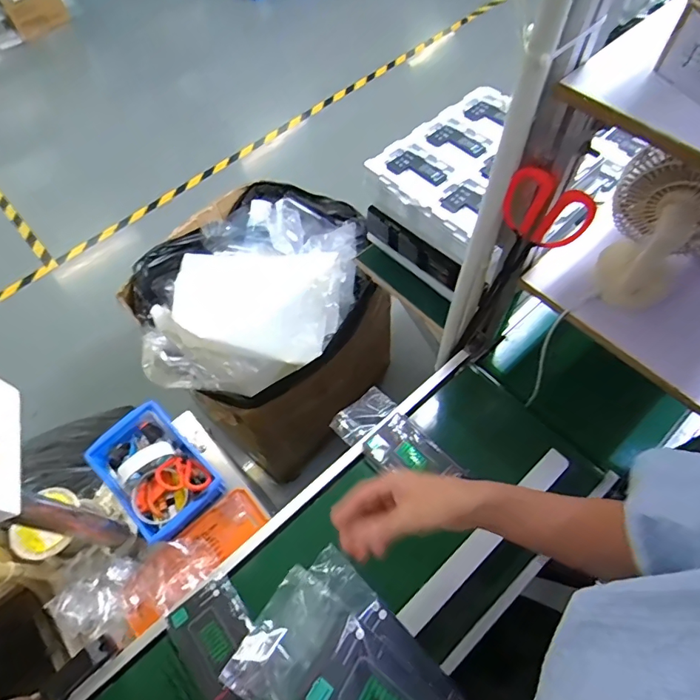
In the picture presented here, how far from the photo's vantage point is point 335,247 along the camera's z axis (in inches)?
45.94

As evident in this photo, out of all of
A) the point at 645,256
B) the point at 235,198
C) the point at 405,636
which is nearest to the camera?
the point at 405,636

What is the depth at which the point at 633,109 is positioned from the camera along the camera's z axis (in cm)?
52.3

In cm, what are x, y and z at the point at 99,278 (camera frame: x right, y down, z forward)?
(-114.5, -32.6, 215.6)

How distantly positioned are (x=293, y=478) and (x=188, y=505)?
0.83 metres

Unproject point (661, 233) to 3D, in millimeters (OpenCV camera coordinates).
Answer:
(383, -143, 580)

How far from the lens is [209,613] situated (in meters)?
0.61

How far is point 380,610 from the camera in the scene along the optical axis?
1.412ft

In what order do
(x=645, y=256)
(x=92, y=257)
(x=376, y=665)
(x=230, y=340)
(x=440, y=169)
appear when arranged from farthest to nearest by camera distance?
1. (x=92, y=257)
2. (x=230, y=340)
3. (x=440, y=169)
4. (x=645, y=256)
5. (x=376, y=665)

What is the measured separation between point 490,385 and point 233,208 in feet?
2.84

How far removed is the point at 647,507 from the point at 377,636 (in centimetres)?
25.7

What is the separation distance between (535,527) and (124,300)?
1034 mm

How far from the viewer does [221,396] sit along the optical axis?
1.01m

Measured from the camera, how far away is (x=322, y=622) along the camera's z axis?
40.4cm

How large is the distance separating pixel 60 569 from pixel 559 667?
687 millimetres

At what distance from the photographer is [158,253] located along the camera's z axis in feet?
3.94

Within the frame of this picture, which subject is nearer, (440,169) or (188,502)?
(188,502)

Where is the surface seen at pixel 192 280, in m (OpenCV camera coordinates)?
(-0.350, -0.156, 1.050)

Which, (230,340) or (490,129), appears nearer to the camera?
(490,129)

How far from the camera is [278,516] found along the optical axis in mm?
692

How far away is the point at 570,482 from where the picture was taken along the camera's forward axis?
28.15 inches

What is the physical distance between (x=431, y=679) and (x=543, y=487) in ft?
1.11

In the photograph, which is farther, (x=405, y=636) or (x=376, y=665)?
(x=405, y=636)
